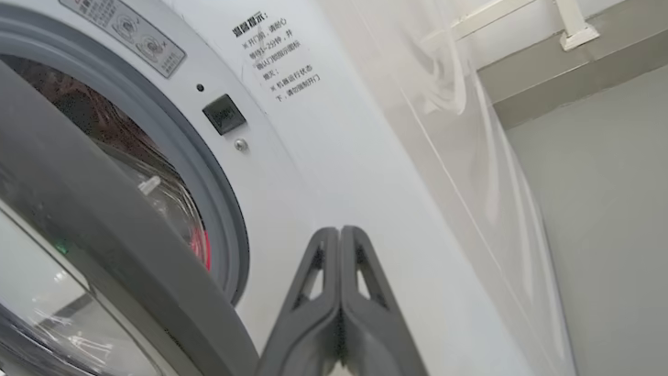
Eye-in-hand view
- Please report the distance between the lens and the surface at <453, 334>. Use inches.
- About 12.3 in
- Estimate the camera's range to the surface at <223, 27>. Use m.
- About 0.219 m
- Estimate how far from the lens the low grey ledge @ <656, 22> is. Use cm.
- About 78.8 cm
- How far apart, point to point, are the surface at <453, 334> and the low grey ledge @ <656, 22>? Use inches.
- About 31.2 in
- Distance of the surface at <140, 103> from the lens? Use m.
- About 0.274 m
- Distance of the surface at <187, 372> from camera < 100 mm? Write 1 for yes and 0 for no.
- 0
